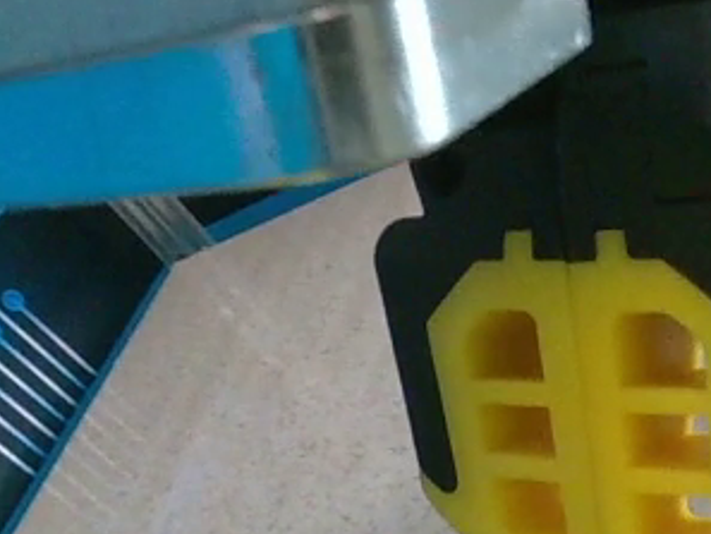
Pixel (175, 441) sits 24 inches from the camera.
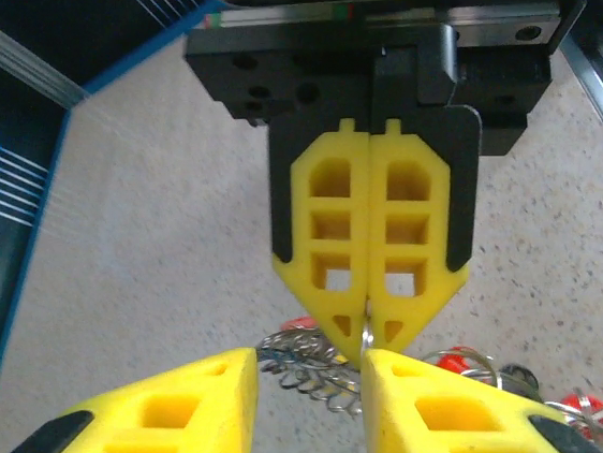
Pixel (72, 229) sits 23 inches from the camera.
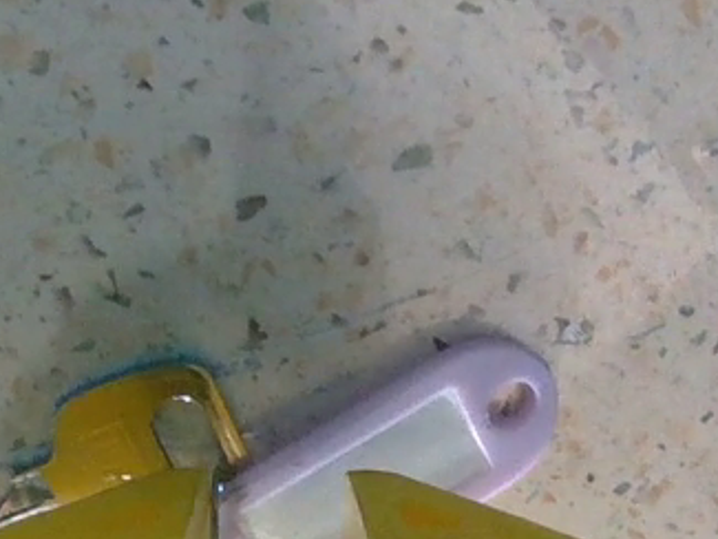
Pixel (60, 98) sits 3 inches from the camera.
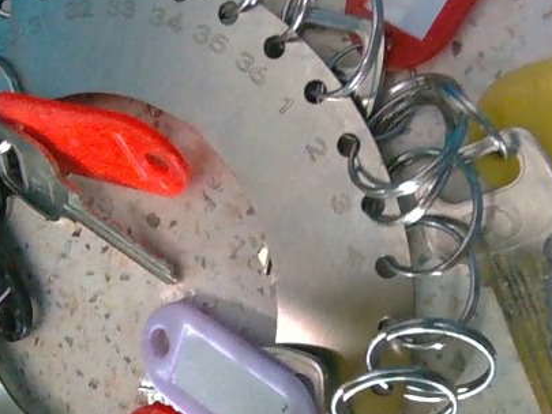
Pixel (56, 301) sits 5 inches from the camera.
